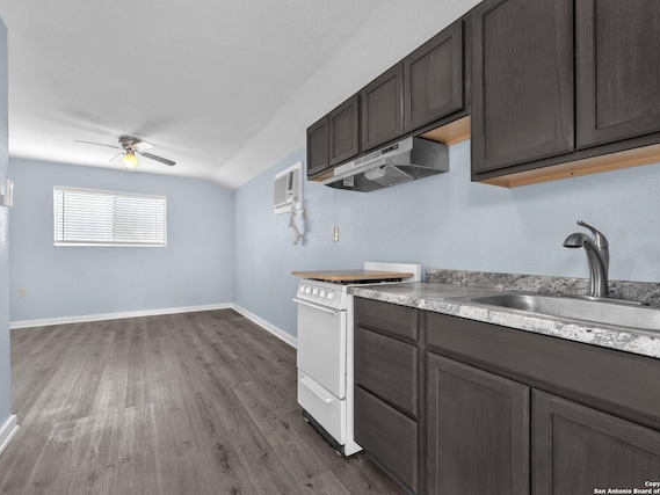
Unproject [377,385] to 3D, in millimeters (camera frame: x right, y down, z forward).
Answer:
(232, 679, 1604)

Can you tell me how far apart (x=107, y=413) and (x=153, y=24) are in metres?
2.64

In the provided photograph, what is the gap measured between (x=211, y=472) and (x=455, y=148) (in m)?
2.22

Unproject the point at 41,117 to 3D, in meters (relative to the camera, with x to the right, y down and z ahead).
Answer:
(-3.04, -1.36, 3.34)

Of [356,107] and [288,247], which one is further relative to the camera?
[288,247]

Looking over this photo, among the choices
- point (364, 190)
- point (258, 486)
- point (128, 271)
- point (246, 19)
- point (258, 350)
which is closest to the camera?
point (258, 486)

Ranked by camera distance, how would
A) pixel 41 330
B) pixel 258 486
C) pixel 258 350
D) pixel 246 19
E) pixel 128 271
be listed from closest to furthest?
pixel 258 486 < pixel 246 19 < pixel 258 350 < pixel 41 330 < pixel 128 271

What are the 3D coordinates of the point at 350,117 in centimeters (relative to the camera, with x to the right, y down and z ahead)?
(14, -90, 227)

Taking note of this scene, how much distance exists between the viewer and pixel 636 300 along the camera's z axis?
1.24 metres

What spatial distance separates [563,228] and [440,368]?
2.73ft

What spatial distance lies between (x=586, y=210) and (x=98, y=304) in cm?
633

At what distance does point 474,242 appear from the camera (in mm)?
1829

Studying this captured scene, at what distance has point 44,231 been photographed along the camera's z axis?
16.1 feet

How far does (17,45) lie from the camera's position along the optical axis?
7.19 feet

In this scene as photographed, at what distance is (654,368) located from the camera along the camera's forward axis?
2.46ft

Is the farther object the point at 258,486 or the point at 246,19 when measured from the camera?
the point at 246,19

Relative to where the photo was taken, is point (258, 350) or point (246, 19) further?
point (258, 350)

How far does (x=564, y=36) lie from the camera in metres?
1.14

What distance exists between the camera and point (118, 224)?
5429mm

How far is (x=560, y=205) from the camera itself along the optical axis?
1.46 m

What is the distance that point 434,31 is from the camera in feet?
6.01

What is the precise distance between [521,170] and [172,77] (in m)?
2.68

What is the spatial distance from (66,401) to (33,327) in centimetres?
329
